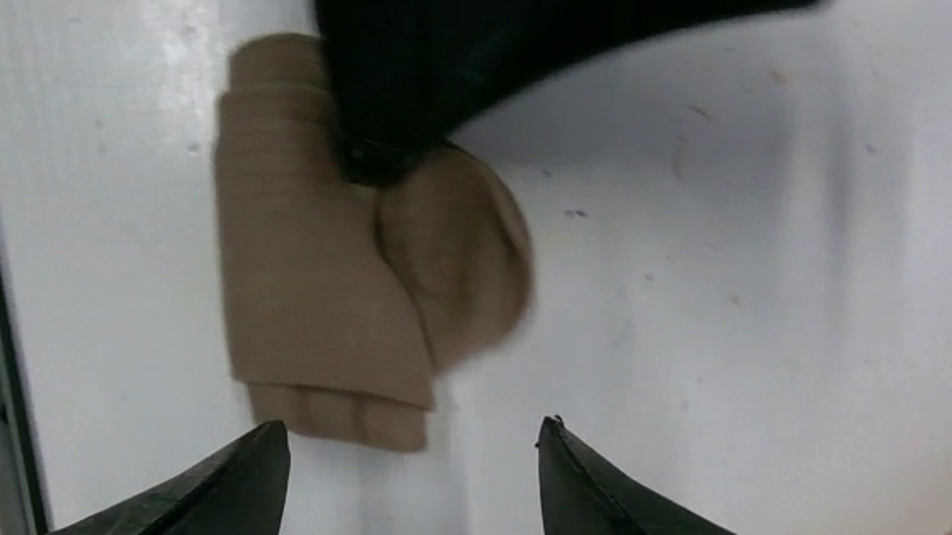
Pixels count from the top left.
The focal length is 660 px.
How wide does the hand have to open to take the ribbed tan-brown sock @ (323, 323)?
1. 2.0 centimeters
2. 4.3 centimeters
2.
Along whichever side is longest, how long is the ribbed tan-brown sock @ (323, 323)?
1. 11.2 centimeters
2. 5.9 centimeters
1.
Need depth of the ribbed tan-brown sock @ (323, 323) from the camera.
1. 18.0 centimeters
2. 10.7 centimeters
1.
